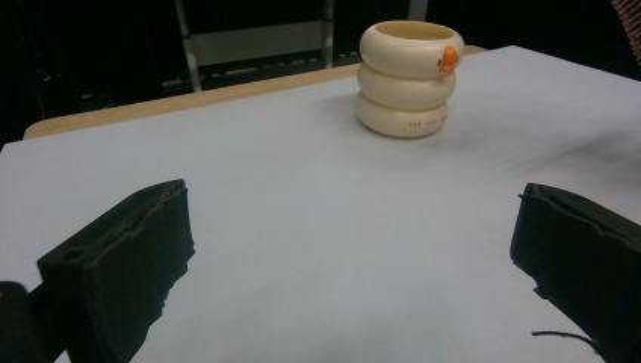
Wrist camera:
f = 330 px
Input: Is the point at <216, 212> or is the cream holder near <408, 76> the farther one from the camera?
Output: the cream holder near <408, 76>
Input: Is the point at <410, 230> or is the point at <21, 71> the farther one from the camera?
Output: the point at <21, 71>
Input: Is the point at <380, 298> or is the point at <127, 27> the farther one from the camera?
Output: the point at <127, 27>
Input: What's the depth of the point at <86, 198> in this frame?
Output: 10.6 in
